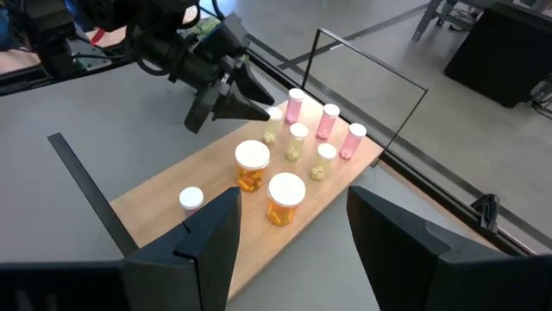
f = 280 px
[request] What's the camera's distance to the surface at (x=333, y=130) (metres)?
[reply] About 0.501 metres from the camera.
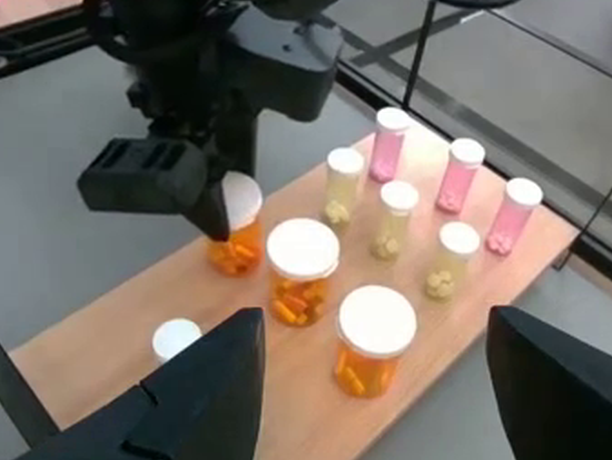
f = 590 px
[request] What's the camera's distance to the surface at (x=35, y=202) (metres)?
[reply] About 0.518 metres from the camera.
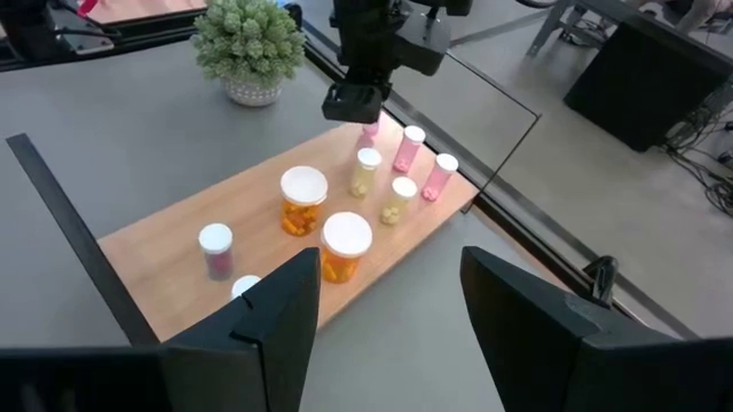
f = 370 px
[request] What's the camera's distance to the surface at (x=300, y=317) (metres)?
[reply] About 0.083 metres from the camera.
